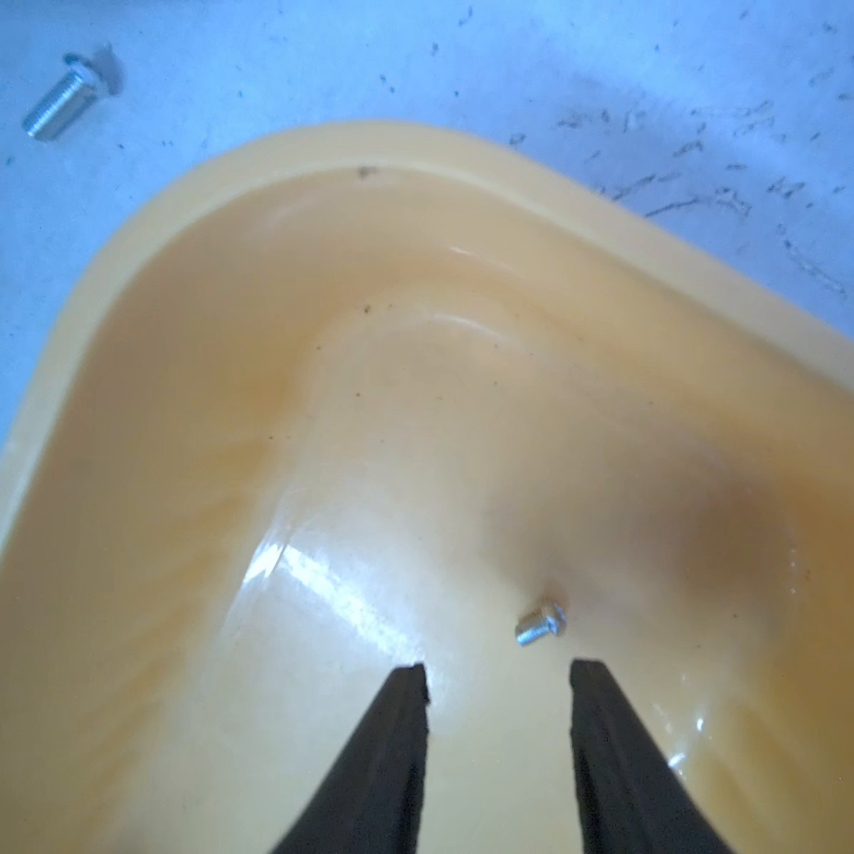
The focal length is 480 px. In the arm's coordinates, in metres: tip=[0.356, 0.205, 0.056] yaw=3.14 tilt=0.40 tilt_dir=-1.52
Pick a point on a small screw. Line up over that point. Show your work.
Small screw: at (72, 93)
Spot straight below the gripper: (499, 600)
Gap right in the image ~ -0.109 m
Gap up in the image ~ 0.125 m
Image right, in the arm's axes = (cos(yaw), sin(yaw)) = (cos(3.14), sin(3.14)) = (-1.000, 0.002)
Image up, in the arm's axes = (-sin(yaw), cos(yaw)) = (-0.002, -1.000)
Move = gap right * image right + gap up * image up = -0.109 * (-1.000, 0.002) + 0.125 * (-0.002, -1.000) = (0.109, -0.125) m
Goal = tip + move = (0.356, 0.205) + (0.109, -0.125) = (0.465, 0.080) m
Length of the move = sqrt(0.109**2 + (-0.125)**2) = 0.166 m
Lined up before the move (within 0.02 m)? 0.166 >= 0.02, so no
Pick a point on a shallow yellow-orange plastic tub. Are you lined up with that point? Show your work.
Shallow yellow-orange plastic tub: at (404, 398)
Spot straight below the gripper: (499, 600)
Gap right in the image ~ -0.026 m
Gap up in the image ~ 0.053 m
Image right, in the arm's axes = (cos(yaw), sin(yaw)) = (cos(3.14), sin(3.14)) = (-1.000, 0.002)
Image up, in the arm's axes = (-sin(yaw), cos(yaw)) = (-0.002, -1.000)
Move = gap right * image right + gap up * image up = -0.026 * (-1.000, 0.002) + 0.053 * (-0.002, -1.000) = (0.026, -0.053) m
Goal = tip + move = (0.356, 0.205) + (0.026, -0.053) = (0.382, 0.152) m
Length of the move = sqrt(0.026**2 + (-0.053)**2) = 0.059 m
Lined up (within 0.02 m)? 0.059 >= 0.02, so no
